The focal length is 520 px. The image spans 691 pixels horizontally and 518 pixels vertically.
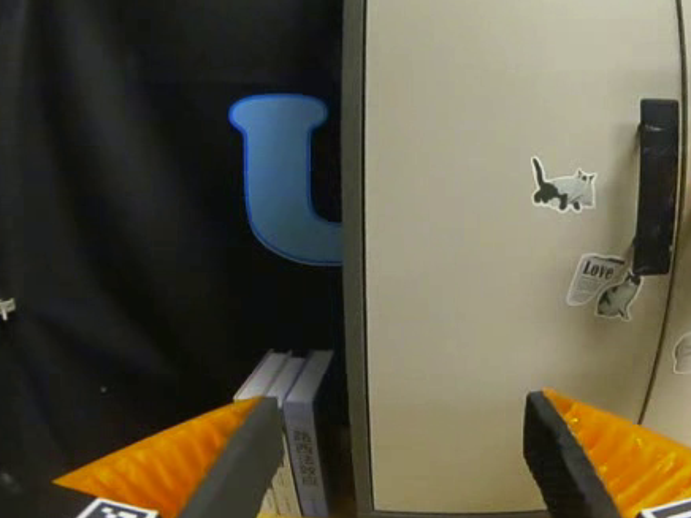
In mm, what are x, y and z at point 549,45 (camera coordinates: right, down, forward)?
(155, -181, 330)

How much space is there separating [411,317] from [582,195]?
178mm

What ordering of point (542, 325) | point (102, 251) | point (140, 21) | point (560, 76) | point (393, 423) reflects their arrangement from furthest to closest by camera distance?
point (102, 251) > point (140, 21) > point (393, 423) > point (542, 325) > point (560, 76)

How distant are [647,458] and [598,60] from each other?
343mm

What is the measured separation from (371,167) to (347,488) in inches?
22.00

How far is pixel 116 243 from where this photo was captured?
858 mm

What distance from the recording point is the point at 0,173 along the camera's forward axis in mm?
777

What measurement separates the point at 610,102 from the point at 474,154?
0.120 meters

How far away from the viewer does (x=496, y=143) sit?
1.182ft

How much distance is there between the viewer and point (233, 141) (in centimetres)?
78.7

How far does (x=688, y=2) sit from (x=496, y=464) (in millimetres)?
520

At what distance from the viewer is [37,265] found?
855 millimetres

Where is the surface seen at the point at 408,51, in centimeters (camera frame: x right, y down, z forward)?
(4.6, -17.7, 35.0)

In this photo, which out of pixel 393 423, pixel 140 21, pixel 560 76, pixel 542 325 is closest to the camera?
pixel 560 76

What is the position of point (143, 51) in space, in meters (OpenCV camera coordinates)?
(-0.359, -0.383, 0.753)

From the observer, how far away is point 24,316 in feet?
2.856

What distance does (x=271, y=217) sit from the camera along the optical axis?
2.685 ft

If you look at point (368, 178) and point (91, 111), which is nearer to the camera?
point (368, 178)

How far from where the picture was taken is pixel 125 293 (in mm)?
891

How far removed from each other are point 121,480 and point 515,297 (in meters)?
0.351

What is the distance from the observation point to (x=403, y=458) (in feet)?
1.552

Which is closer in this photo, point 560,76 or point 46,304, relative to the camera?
point 560,76

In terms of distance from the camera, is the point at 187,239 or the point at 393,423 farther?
the point at 187,239
